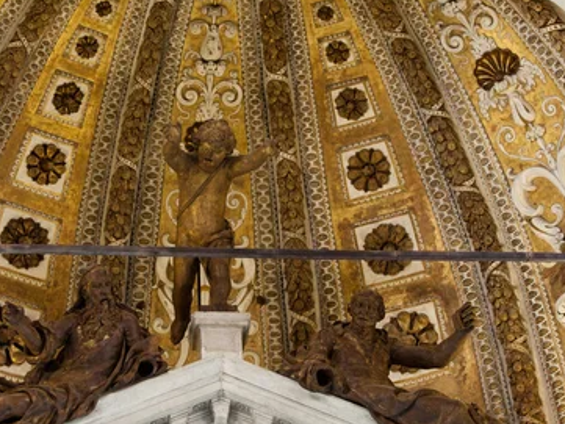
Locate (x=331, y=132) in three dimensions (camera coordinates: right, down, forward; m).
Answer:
(0.35, -0.57, 13.56)

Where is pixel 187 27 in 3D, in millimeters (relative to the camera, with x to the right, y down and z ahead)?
(-693, -1341, 13695)

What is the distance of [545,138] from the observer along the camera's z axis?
1270 cm

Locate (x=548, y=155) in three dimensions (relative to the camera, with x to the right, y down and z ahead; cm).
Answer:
(178, -38, 1268)

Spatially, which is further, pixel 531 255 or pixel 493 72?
pixel 493 72

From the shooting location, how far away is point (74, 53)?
44.1ft

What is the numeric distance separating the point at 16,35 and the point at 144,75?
1011mm

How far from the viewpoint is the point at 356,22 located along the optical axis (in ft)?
44.4

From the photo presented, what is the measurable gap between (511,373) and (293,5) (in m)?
3.11

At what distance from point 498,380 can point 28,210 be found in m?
3.44

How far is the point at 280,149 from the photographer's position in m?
13.5

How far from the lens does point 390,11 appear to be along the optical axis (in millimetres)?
13337

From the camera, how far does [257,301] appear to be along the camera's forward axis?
1323cm

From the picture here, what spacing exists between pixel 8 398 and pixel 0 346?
7.35ft

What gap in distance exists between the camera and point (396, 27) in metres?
13.3

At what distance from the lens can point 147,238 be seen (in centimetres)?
1332

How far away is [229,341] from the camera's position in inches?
431

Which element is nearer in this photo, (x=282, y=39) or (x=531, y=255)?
(x=531, y=255)

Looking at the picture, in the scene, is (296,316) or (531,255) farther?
(296,316)

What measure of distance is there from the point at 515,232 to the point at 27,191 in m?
3.39

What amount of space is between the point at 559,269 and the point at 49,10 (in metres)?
3.95
